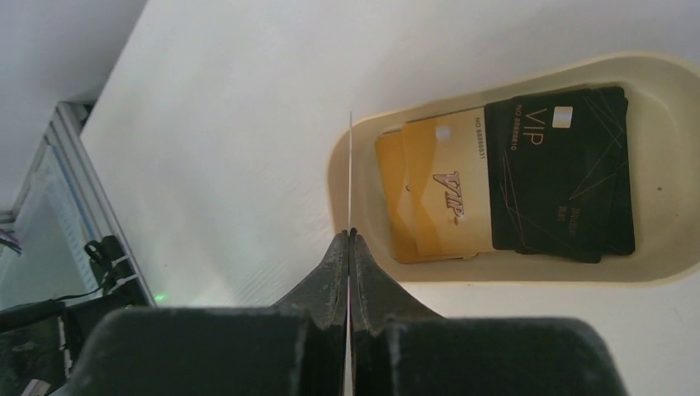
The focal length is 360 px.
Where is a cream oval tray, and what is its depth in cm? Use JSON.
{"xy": [657, 77], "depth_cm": 16.1}
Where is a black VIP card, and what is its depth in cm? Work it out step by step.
Pixel: (555, 132)
Opposite edges: (555, 93), (564, 256)
Span in pixels = √((564 − 555)² + (256 − 93)²) = 163 px
Physical span ≈ 8.8 cm
Distance from the camera = focal length × physical span / span in pixels = 360 × 8.8 / 163 = 19.4 cm
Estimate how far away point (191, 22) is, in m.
0.346
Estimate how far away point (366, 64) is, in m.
0.255
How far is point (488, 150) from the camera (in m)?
0.208
